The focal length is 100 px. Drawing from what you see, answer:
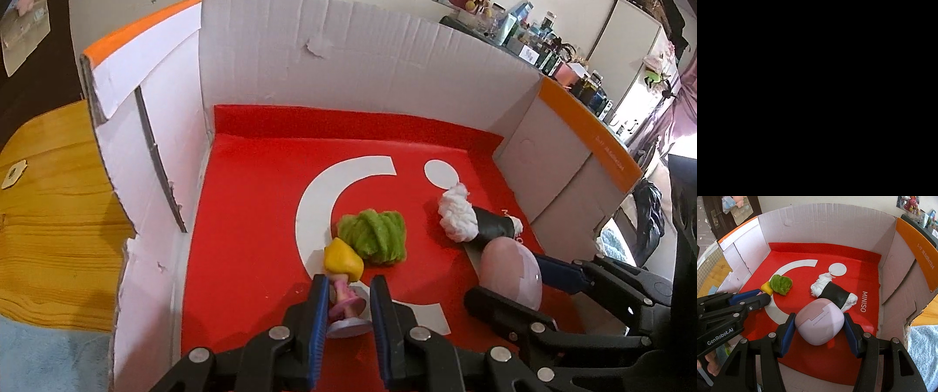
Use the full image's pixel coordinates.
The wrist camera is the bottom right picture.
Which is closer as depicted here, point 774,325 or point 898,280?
point 898,280

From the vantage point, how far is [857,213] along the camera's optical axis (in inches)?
4.38

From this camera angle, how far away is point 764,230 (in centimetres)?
18.0

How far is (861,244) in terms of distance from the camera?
0.15 m

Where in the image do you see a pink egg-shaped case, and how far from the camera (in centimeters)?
[819, 322], 9.6 centimeters

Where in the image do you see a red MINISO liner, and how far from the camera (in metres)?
(852,258), 0.179 metres

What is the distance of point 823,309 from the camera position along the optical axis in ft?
0.34

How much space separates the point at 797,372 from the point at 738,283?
199 mm

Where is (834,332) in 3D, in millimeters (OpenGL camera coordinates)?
(16, -38, -95)

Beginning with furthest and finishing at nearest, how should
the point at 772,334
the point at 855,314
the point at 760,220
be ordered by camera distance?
the point at 760,220
the point at 855,314
the point at 772,334

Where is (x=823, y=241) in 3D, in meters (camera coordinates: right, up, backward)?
(0.011, 0.099, -0.176)

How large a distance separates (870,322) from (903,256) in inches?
3.71

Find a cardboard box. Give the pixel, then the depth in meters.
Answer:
(819, 225), 0.150 meters

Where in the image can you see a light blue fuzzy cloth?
(927, 349)

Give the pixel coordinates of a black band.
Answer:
[834, 292]

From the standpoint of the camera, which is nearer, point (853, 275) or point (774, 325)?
point (774, 325)

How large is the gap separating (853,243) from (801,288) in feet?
0.39

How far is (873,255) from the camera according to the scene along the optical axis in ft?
0.51

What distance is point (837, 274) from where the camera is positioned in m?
0.17

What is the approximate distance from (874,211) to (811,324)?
0.570 feet

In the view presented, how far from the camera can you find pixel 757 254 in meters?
0.20

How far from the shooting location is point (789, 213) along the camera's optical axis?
14.4 cm

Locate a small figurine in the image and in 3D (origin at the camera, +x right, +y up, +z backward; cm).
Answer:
(766, 287), at (-8.0, 1.0, -14.7)
